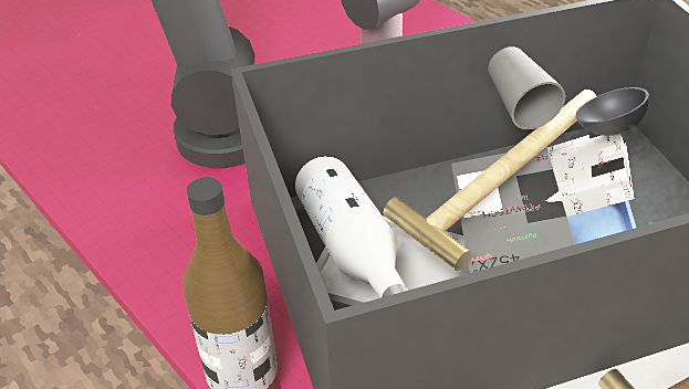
1. How far apart, point to point, are the hammer located at x=478, y=190 and the book located at x=513, y=213? I need it in centimetres.
Roughly 5.2 cm
2. Estimate how far the bowl located at x=612, y=109 lies from the cup located at x=521, y=79 in the physical scene. I need it in centimetres.
Roughly 14.3 cm
3. If you stretched a string from point x=73, y=86 straight to point x=252, y=53, how long would it be? I need it in centimetres.
Roughly 34.7 cm
4. Any idea how far point x=509, y=169 is from point x=421, y=64? I need it in centimetres.
Roughly 18.5 cm
5. In this picture, how far from the camera is the hammer located at x=478, y=190? I need it in centimetres.
Roughly 91.7 cm
6. Compare point x=252, y=53 with the cup located at x=521, y=79: which one is closer to the camera?
The cup located at x=521, y=79
